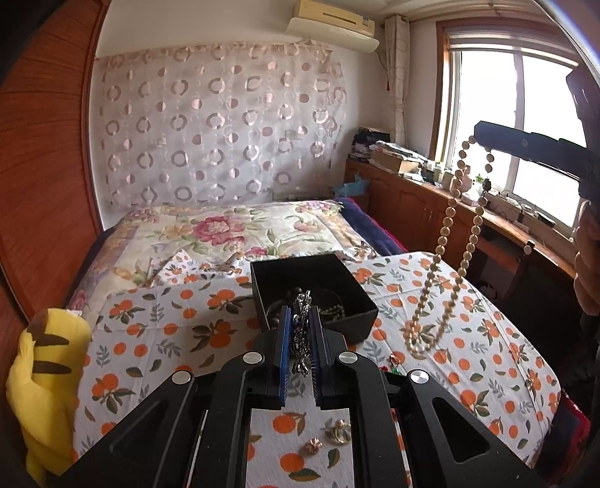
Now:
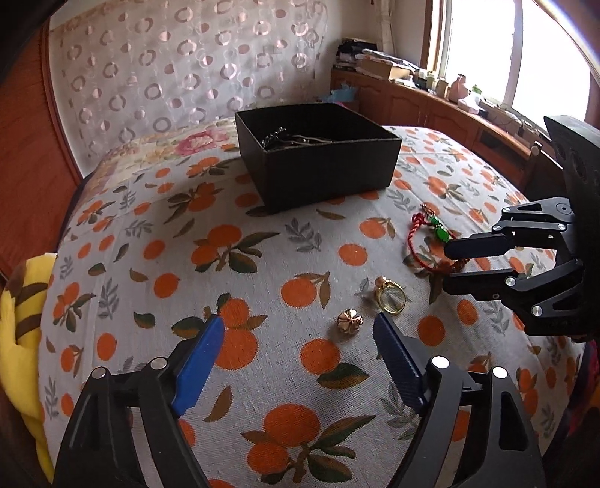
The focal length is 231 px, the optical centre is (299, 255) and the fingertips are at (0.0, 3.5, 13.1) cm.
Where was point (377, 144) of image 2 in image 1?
[356, 320]
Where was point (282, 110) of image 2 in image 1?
[289, 263]
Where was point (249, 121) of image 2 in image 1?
[260, 275]
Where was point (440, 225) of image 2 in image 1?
[400, 374]
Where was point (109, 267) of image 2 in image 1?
[145, 374]
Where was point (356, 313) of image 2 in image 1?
[319, 441]
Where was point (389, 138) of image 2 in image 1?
[368, 311]
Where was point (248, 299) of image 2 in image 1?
[250, 424]
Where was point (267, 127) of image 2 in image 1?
[274, 284]
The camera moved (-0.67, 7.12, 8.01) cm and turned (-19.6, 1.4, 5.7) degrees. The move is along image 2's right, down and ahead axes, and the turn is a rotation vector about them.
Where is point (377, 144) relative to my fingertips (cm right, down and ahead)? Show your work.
In image 1: (356, 320)
Lens distortion: too large to triangulate
Depth by eye ~ 17.0 cm
Right of the camera ~ 6.5 cm
Down from the camera ~ -9.3 cm
Offset = (right, down, depth) - fingertips = (6.5, -9.3, 17.0) - (0.0, 3.5, 13.1) = (6.5, -12.8, 3.9) cm
If I closed now, would that point be between the fingertips? no
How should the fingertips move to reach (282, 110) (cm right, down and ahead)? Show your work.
In image 1: (289, 263)
Lens distortion: too large to triangulate
Depth by eye ~ 23.1 cm
Right of the camera ~ -2.0 cm
Down from the camera ~ -16.9 cm
Offset = (right, down, depth) - fingertips = (-2.0, -16.9, 23.1) - (0.0, 3.5, 13.1) = (-2.0, -20.4, 10.0) cm
If I closed now, would that point be between the fingertips? no
